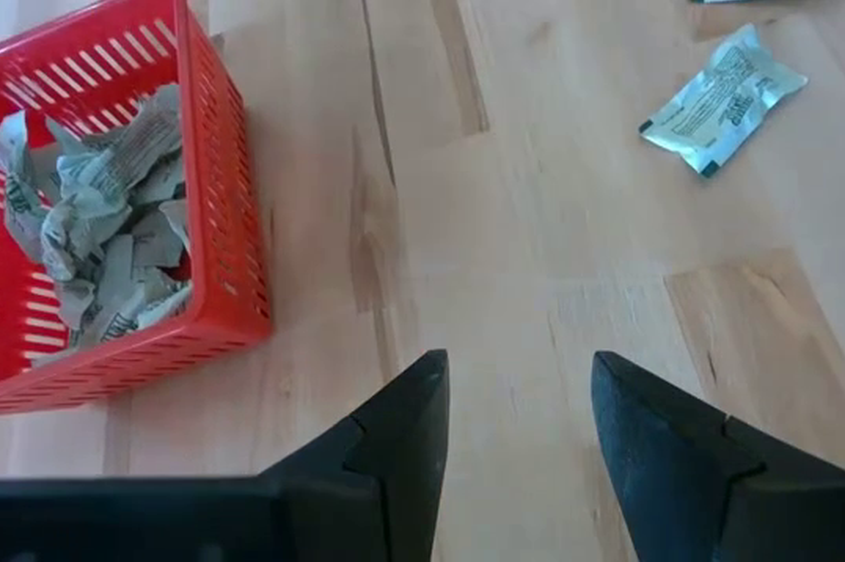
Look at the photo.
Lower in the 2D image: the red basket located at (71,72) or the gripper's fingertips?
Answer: the gripper's fingertips
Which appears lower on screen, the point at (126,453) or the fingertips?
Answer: the point at (126,453)
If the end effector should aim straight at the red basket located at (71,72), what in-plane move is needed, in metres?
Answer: left by 0.182, then up by 0.067
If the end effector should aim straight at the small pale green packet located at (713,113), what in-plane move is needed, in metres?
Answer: right by 0.076, then up by 0.051
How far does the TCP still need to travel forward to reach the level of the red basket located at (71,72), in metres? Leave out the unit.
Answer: 0.134
